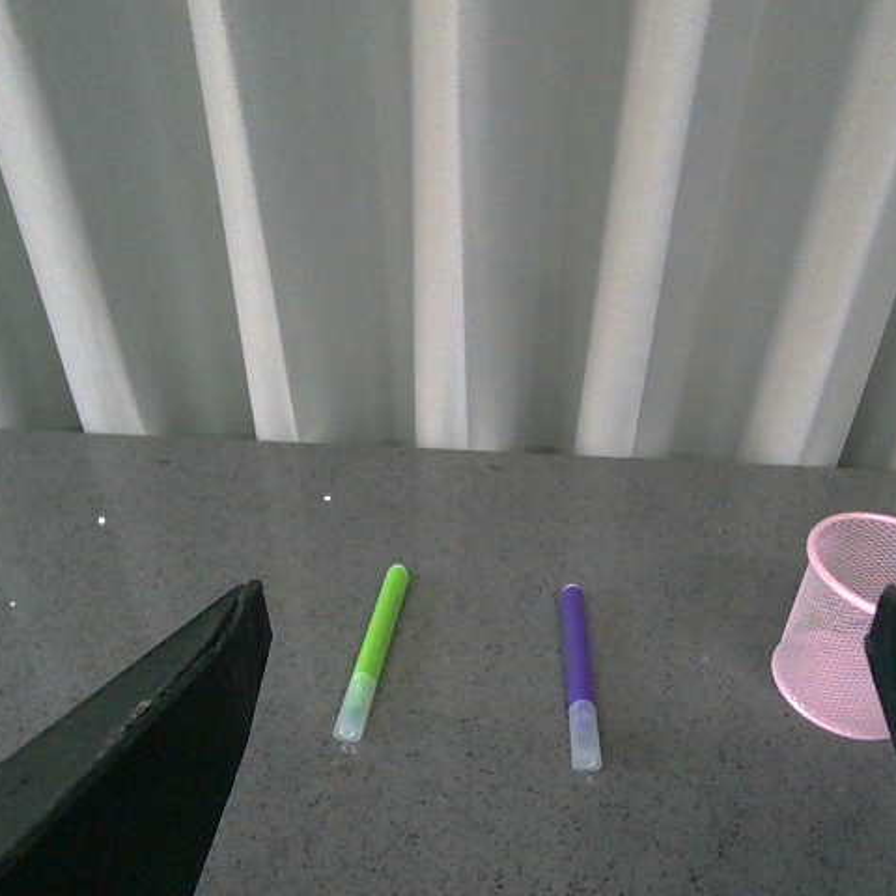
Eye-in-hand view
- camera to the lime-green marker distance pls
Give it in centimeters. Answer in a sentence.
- The depth is 41.3 cm.
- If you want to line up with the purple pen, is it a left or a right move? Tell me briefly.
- Right for the purple pen.
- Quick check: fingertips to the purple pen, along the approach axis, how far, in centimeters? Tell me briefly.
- Close to 24.3 cm.
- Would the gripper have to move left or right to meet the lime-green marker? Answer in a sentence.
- It's left for the lime-green marker.
